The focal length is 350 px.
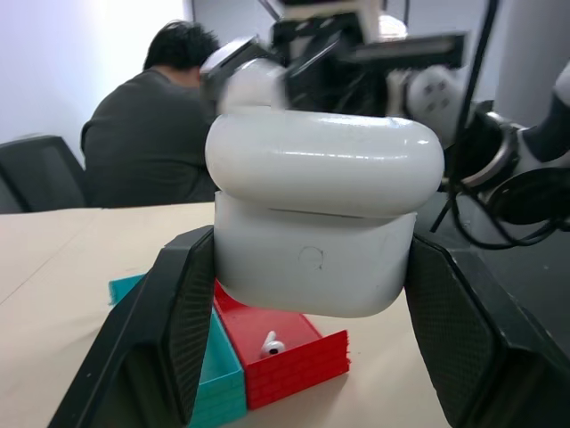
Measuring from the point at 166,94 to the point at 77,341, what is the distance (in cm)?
71.2

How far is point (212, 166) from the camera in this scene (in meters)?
0.085

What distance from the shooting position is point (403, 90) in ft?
0.712

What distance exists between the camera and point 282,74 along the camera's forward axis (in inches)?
5.18

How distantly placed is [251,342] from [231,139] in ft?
0.841

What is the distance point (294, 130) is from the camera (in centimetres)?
7.8

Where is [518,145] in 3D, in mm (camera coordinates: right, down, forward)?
(181, -55, 272)

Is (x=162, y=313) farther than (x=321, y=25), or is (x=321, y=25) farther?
(x=321, y=25)

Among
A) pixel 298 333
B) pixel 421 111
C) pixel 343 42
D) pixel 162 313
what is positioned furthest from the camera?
pixel 298 333

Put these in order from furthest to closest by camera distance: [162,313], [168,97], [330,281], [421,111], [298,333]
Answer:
1. [168,97]
2. [298,333]
3. [421,111]
4. [330,281]
5. [162,313]

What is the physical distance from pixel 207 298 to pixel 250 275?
12 millimetres

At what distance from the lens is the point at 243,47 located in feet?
0.478

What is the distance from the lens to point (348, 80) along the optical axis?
14.4cm

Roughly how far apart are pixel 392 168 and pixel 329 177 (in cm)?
1.3

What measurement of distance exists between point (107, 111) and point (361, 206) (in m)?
1.004

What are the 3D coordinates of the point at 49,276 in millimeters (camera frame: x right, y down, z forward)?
(-303, 78, 445)

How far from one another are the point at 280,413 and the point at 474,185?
231mm

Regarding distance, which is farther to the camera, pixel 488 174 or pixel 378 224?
pixel 488 174

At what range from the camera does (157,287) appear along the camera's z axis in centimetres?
6.8

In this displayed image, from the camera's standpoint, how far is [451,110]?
22.9 cm

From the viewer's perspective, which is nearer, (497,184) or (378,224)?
(378,224)

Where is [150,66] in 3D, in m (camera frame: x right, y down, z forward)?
(-0.364, -0.400, 0.932)

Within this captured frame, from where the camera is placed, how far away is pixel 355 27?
144 mm
